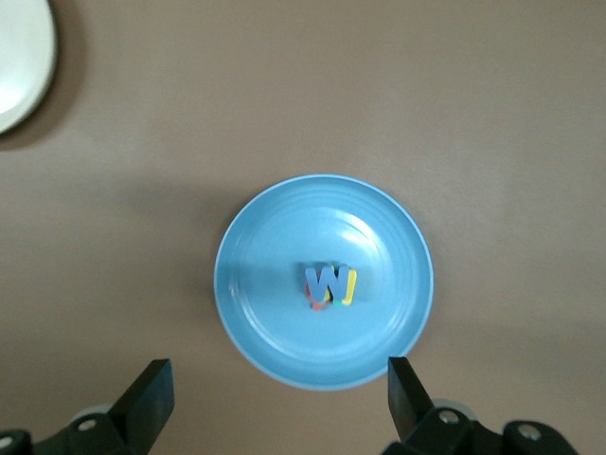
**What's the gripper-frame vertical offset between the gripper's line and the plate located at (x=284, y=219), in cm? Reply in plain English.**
The up/down move of the end effector in its own frame that lines it up with the plate is 4.7 cm up.

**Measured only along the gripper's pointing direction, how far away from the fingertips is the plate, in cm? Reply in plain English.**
The forward distance from the fingertips along the gripper's axis to the plate is 18.9 cm.

